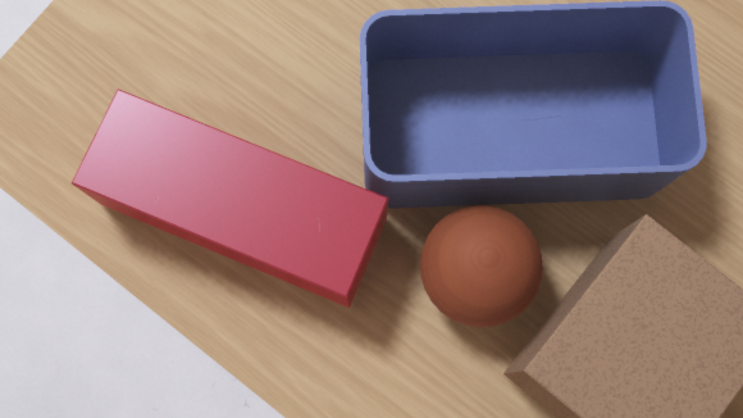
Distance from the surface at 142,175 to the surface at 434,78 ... 6in
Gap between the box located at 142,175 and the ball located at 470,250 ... 1in
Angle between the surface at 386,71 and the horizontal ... 0 deg
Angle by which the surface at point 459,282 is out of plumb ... 54 deg
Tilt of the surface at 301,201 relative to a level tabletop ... 0 deg
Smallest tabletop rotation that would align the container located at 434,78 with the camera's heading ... 87 deg
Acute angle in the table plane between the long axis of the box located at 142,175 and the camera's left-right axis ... 22 deg
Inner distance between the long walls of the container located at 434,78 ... 3in
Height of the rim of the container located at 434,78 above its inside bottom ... 2in
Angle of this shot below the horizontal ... 79 deg
